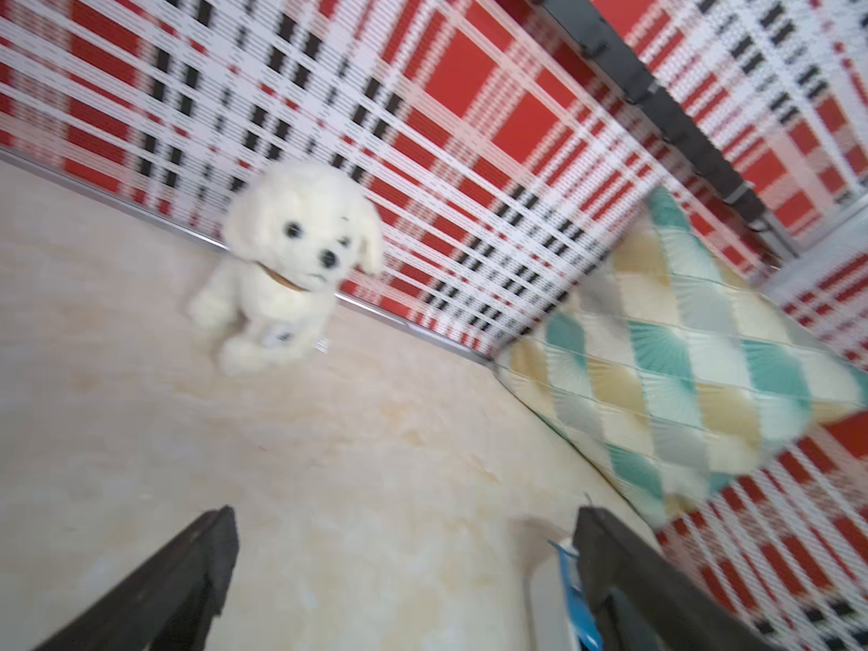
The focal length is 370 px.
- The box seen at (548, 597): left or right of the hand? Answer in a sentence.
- Relative to my fingers, the box seen at (548, 597) is on my right.
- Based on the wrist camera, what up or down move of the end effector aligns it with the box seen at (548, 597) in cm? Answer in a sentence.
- Seen from the wrist camera, the box seen at (548, 597) sits off the gripper axis vertically, at 33.5 cm down.
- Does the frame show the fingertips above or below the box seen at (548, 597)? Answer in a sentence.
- In the frame, the fingertips are above the box seen at (548, 597).
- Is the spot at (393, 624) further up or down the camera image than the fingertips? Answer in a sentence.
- In the camera image, the spot at (393, 624) appears further down.
